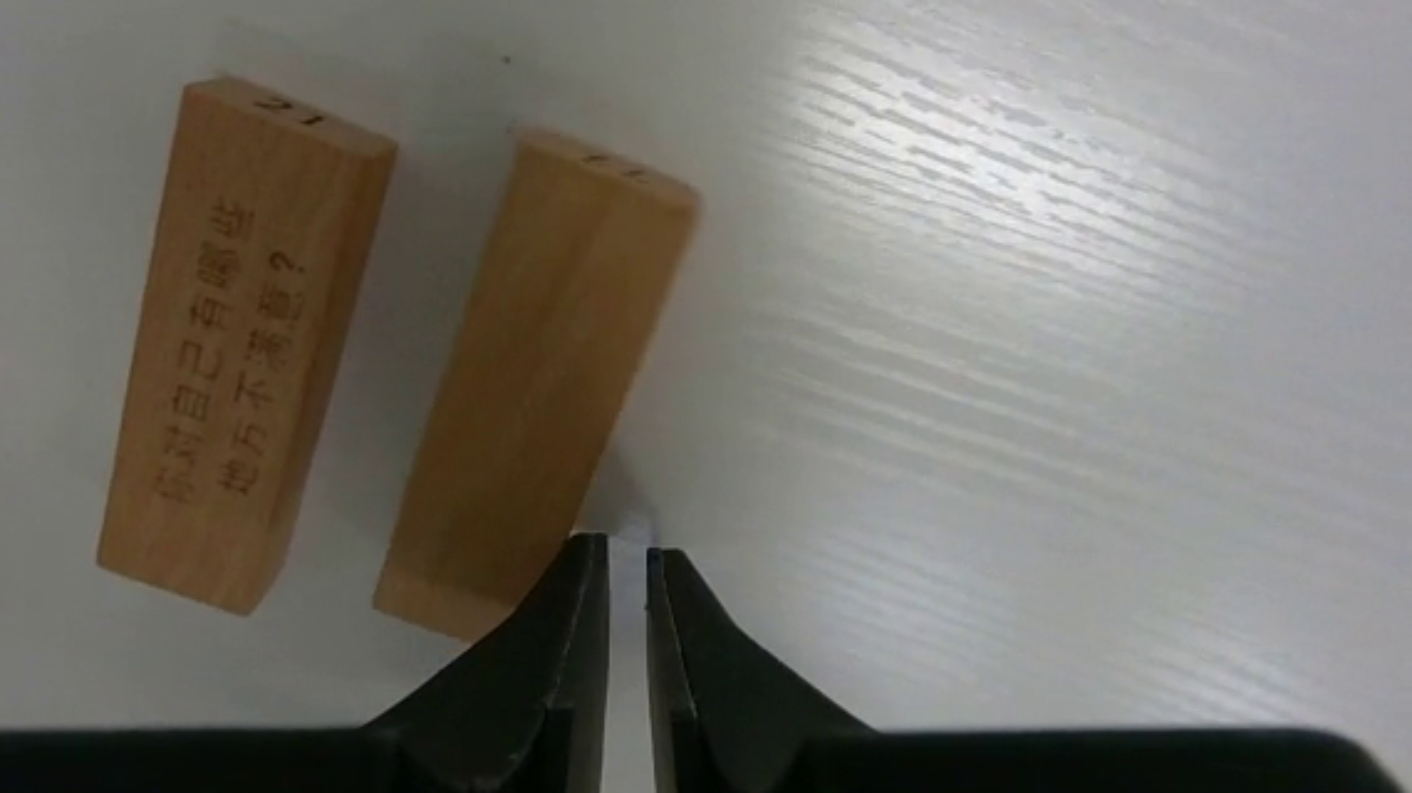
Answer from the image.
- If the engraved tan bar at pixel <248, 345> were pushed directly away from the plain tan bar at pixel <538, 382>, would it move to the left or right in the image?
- Left
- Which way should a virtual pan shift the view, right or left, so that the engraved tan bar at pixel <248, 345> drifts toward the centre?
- Left
